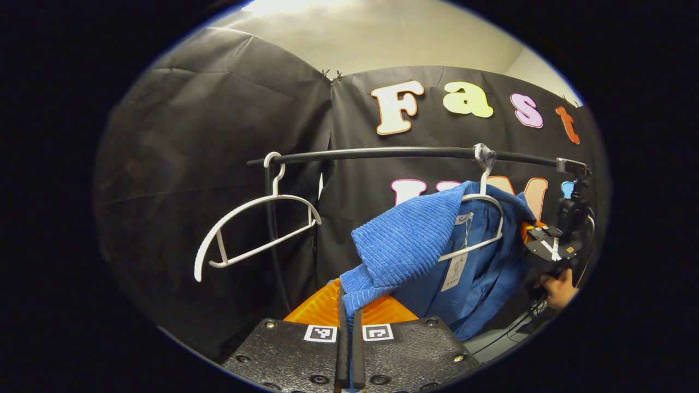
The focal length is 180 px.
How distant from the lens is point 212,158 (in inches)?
13.25

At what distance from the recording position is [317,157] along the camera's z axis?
0.275 m

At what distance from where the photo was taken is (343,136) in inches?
34.65

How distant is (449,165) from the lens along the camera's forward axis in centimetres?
64.1

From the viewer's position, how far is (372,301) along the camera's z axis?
9.5 centimetres

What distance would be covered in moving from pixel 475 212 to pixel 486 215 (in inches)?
1.55

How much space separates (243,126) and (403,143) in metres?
0.656

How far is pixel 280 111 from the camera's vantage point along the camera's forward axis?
1.830ft

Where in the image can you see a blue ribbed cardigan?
(415,245)

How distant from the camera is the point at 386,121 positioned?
77.8 centimetres

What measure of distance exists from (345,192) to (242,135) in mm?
573

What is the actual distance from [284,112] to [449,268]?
74.7cm

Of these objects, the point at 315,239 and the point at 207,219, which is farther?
the point at 315,239

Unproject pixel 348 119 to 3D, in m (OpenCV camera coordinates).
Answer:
(-0.010, -0.506, 0.881)

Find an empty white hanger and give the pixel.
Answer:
(248, 229)

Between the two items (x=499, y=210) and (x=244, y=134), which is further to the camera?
(x=244, y=134)

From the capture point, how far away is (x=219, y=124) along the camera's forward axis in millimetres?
336

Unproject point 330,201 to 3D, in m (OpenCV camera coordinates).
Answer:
(-0.097, 0.014, 0.877)

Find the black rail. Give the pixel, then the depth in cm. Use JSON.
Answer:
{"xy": [382, 154], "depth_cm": 25.3}

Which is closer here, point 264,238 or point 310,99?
point 264,238
